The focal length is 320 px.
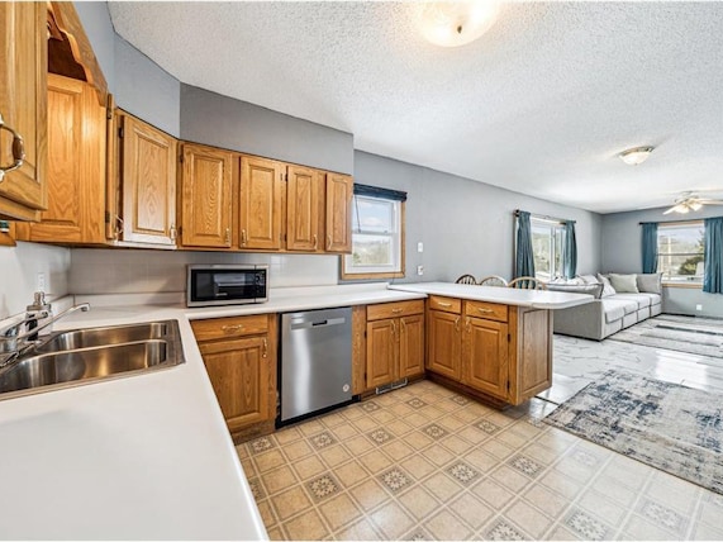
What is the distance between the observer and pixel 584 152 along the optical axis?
3.52 m

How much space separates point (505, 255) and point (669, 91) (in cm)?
314

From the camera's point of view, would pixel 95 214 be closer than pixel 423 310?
Yes

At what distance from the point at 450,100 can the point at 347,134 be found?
3.26 ft

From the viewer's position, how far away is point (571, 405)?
2614mm

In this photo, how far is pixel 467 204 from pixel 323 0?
3.60m

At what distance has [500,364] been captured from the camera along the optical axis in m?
2.50

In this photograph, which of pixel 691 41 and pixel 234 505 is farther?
pixel 691 41

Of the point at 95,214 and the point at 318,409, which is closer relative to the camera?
the point at 95,214

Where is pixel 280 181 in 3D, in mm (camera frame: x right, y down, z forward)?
(-645, -710, 2530)

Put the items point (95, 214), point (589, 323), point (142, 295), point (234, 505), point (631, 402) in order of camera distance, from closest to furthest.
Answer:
point (234, 505) < point (95, 214) < point (142, 295) < point (631, 402) < point (589, 323)

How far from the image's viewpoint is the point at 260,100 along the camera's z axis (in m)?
2.44

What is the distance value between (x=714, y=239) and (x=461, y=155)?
622 cm

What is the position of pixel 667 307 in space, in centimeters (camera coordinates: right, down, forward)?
(654, 78, 674)

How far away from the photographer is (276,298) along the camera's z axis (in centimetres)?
274

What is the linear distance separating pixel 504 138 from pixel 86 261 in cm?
365

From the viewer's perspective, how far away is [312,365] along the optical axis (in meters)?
2.35

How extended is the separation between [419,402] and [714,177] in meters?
5.28

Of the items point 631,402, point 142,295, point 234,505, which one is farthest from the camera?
point 631,402

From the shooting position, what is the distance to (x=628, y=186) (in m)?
4.92

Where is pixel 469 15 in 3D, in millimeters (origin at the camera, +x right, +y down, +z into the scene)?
(515, -1218, 1513)

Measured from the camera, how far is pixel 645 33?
1.70 meters

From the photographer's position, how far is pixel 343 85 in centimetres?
224
